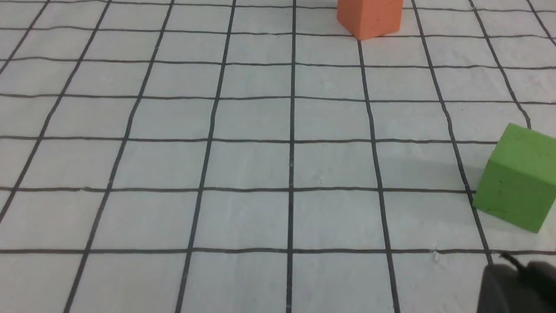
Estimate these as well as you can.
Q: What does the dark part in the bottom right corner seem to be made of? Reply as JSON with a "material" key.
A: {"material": "plastic or rubber"}
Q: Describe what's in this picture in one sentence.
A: A wrist camera view of a white surface marked with a dark grid, with a green block at the right, an orange-red block at the top edge, and part of a dark gripper in the lower right corner.
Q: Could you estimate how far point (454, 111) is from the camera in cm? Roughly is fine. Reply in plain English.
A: Point (454, 111) sits about 34 centimetres away.
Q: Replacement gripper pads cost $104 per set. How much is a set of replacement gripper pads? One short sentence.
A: A set costs $104.
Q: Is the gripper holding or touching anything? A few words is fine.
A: Nothing that can be seen
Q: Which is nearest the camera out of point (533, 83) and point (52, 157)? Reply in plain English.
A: Point (52, 157) is in front.
